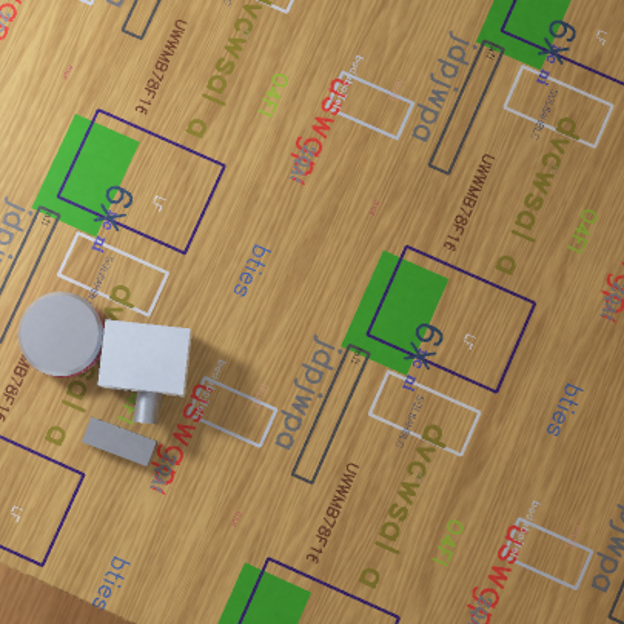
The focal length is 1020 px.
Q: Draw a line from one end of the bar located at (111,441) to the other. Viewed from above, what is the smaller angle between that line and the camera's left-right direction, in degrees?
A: 20
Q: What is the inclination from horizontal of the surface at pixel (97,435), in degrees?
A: 0
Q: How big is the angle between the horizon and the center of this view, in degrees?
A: 81
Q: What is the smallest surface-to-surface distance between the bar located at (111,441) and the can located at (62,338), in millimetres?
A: 45
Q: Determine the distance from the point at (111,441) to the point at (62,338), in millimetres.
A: 114
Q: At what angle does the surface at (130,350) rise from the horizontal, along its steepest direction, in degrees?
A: 0
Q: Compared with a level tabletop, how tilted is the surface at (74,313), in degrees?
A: 0
